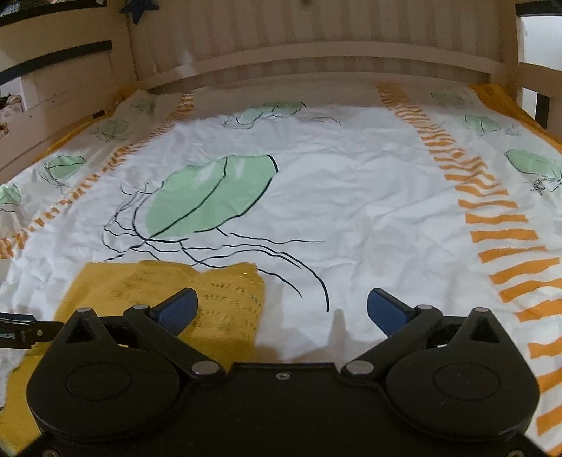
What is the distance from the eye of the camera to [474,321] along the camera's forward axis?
0.068 metres

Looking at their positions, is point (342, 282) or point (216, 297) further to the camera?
point (342, 282)

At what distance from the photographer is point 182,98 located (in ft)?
3.173

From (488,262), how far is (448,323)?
171 mm

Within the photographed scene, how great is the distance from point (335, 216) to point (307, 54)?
2.946 ft

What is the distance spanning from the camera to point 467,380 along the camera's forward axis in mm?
43

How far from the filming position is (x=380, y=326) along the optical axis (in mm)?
107

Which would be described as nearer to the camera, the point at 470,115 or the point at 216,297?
the point at 216,297

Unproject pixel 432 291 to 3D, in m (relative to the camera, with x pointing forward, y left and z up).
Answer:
(0.177, -0.114, -0.047)

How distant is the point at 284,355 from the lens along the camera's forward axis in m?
0.149

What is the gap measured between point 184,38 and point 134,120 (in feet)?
1.654

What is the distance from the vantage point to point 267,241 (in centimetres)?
25.4

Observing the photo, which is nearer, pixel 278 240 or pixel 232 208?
pixel 278 240

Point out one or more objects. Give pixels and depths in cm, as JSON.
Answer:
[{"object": "wooden bed rail", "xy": [316, 50], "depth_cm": 84.5}, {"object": "garment", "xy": [224, 299], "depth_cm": 16.3}]

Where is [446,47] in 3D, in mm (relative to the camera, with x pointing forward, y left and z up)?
(706, -652, 735)

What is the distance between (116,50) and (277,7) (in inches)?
32.24

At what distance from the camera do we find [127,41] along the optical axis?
35.74 inches

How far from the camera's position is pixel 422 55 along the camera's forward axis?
73.8 centimetres
